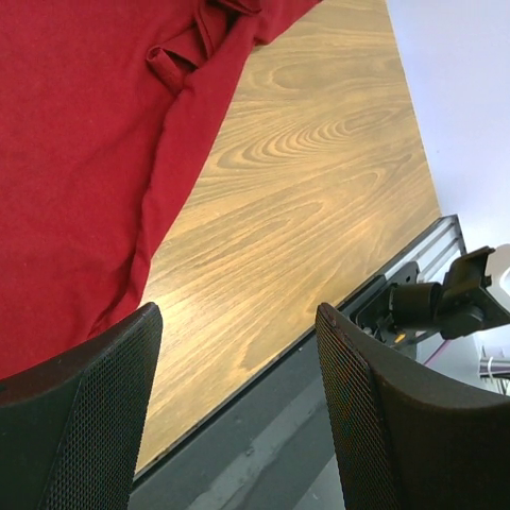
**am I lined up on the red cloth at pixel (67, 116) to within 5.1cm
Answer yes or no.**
no

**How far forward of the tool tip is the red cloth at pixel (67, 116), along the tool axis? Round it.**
about 7in

